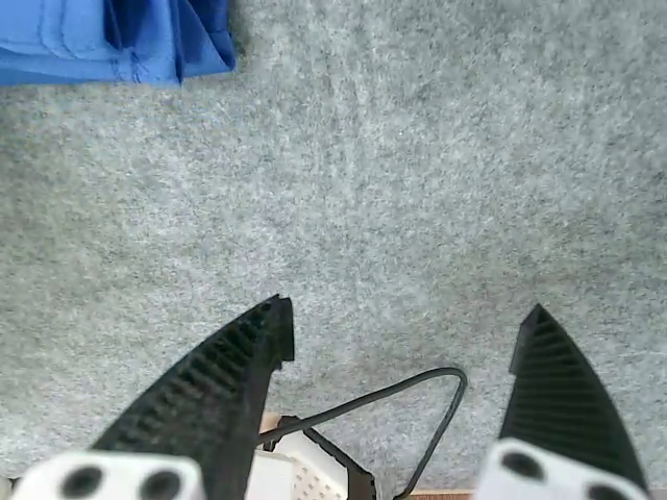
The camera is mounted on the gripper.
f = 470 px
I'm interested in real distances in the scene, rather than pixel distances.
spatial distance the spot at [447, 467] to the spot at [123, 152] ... 251 mm
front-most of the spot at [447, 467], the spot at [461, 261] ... The spot at [461, 261]
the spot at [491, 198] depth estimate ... 181 mm
